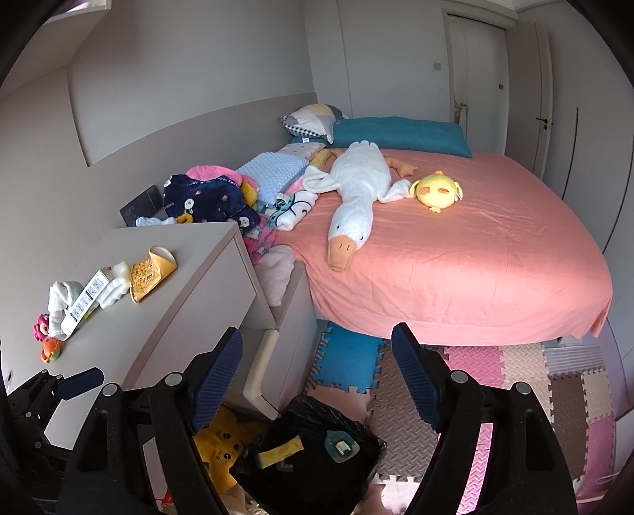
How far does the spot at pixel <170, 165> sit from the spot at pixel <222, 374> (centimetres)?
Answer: 92.3 centimetres
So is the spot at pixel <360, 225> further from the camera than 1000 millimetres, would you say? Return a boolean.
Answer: false
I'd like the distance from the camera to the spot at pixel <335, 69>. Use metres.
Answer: 2.053 metres
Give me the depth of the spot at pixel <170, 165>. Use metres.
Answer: 0.732 metres
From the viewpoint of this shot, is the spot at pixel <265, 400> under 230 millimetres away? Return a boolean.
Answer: false
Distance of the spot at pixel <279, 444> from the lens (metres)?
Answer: 0.639 metres
